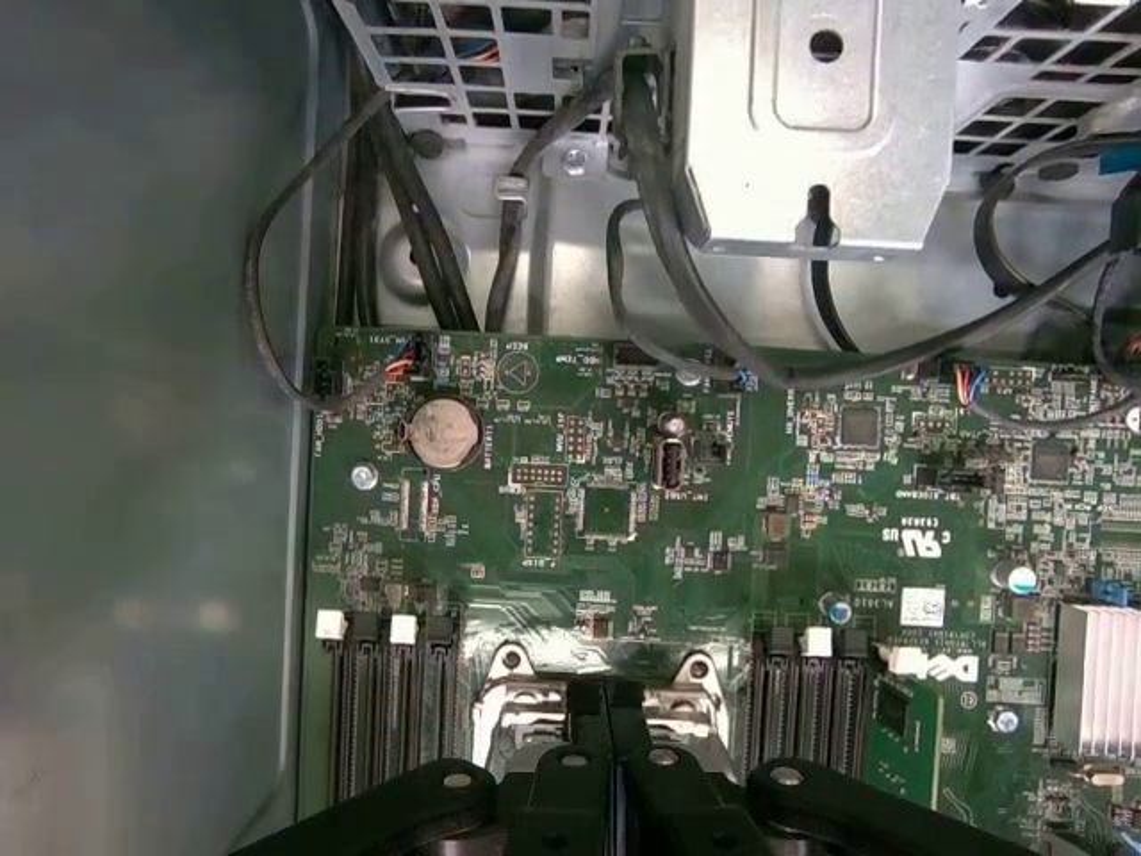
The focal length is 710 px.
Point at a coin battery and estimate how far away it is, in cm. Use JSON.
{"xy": [439, 432], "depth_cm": 20.4}
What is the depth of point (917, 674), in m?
0.211
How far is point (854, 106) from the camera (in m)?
0.127
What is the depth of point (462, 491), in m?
0.210
